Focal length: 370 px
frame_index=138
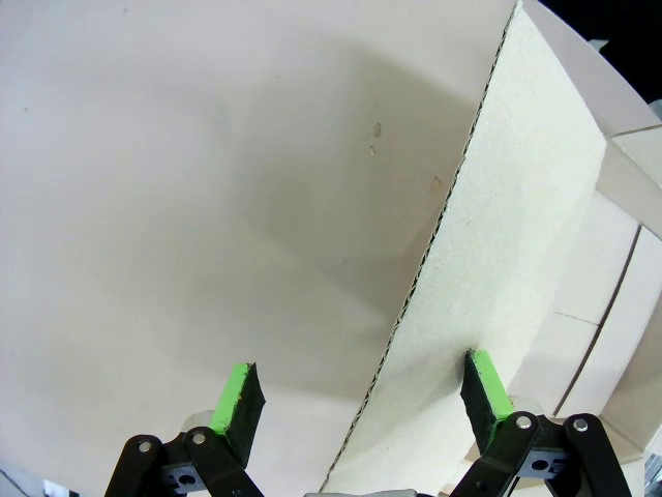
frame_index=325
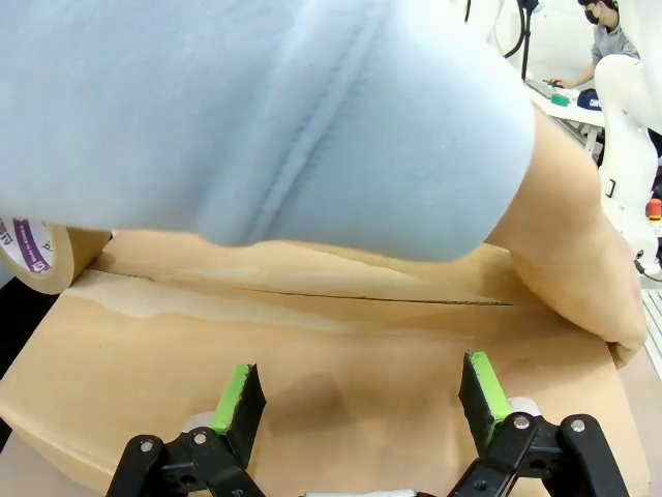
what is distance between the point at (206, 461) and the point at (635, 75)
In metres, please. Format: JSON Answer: {"answer_m": 0.735}
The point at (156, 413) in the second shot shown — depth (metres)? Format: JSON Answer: {"answer_m": 0.145}
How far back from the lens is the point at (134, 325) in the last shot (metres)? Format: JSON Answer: {"answer_m": 0.182}
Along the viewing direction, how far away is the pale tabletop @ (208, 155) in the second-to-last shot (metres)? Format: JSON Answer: {"answer_m": 0.222}
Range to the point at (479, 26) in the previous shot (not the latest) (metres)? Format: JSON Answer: {"answer_m": 0.230}
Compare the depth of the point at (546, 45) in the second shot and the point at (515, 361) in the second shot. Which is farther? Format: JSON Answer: {"answer": "point at (546, 45) in the second shot"}
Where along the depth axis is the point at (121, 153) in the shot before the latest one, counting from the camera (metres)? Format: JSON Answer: {"answer_m": 0.207}
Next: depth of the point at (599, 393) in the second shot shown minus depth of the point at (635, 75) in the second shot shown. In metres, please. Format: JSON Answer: {"answer_m": -0.271}
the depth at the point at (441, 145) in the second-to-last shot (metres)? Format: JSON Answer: {"answer_m": 0.253}
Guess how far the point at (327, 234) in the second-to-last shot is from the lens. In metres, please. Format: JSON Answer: {"answer_m": 0.256}
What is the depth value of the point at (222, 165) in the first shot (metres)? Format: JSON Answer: {"answer_m": 0.226}
